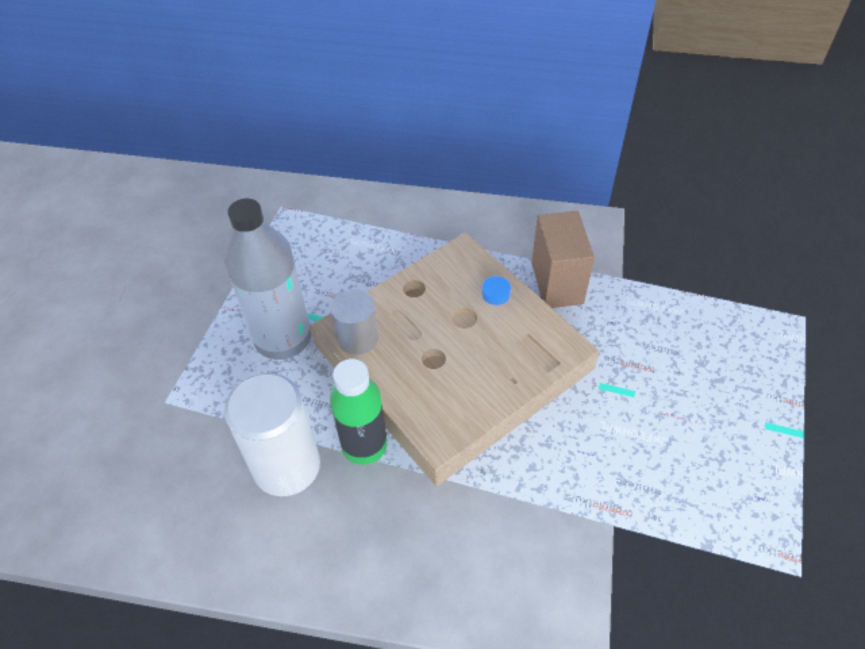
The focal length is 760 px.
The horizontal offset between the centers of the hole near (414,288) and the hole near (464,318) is 6.8cm.
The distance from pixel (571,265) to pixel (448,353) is 16.0cm.
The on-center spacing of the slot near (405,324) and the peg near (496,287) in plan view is 10.6cm.
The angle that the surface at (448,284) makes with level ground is 0 deg.
